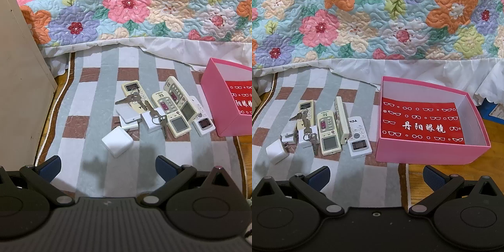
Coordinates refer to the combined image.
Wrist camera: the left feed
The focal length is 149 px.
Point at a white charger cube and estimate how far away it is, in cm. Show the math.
Position in the image: (117, 141)
Opposite edges: (108, 149), (127, 133)
Size in the image = sqrt((127 - 108)**2 + (149 - 133)**2) = 25 px
Actual size ~ 5.5 cm
Depth = focal length * actual size / size in the image = 149 * 5.5 / 25 = 32.8 cm
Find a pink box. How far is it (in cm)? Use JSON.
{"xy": [223, 119], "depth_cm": 28.5}
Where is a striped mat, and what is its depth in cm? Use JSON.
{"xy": [89, 95], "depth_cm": 44.9}
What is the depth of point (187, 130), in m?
0.327
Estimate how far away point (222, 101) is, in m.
0.287
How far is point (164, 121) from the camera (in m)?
0.334
